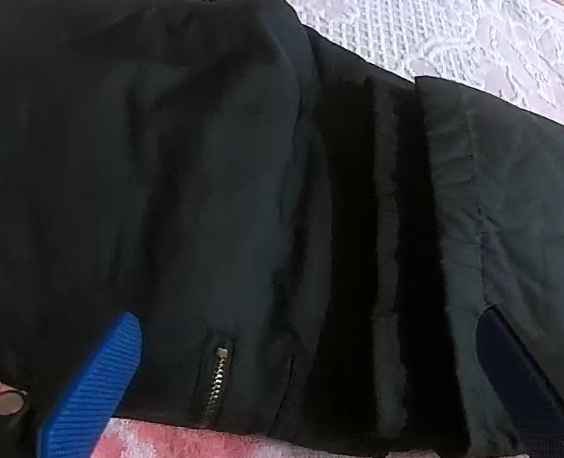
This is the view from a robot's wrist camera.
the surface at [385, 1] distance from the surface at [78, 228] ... 331 millimeters
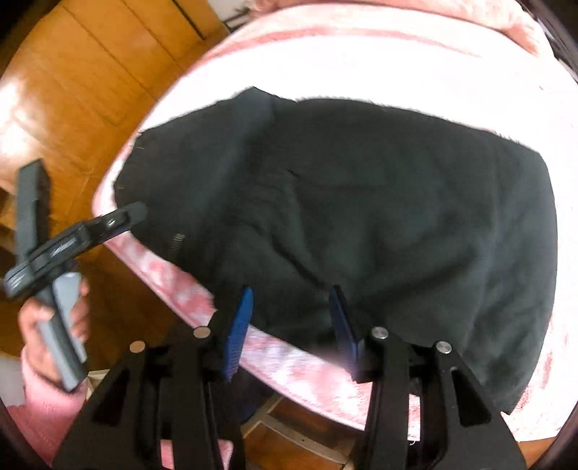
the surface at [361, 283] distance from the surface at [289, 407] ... 587 millimeters
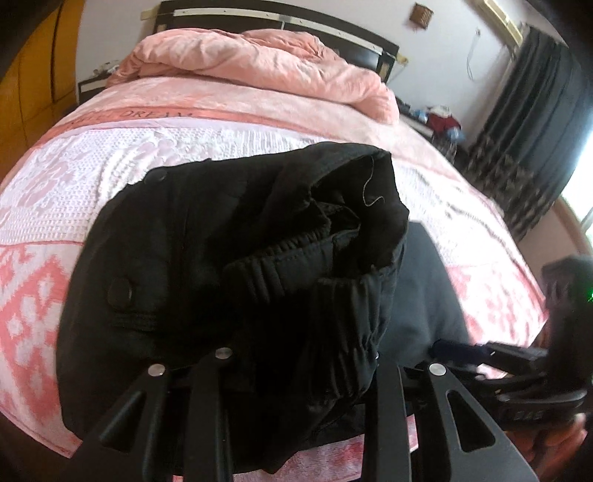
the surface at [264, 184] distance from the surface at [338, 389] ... 109 millimeters
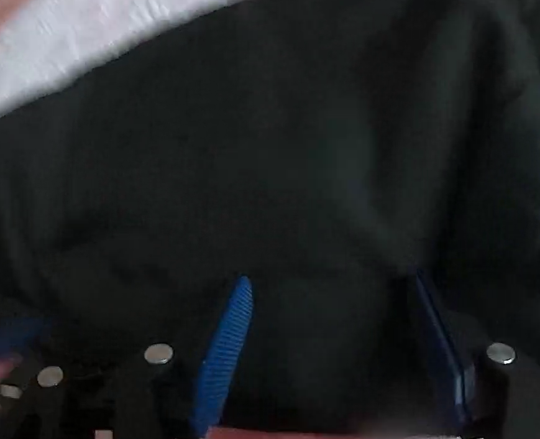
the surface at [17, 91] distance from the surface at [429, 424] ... 468 millimeters
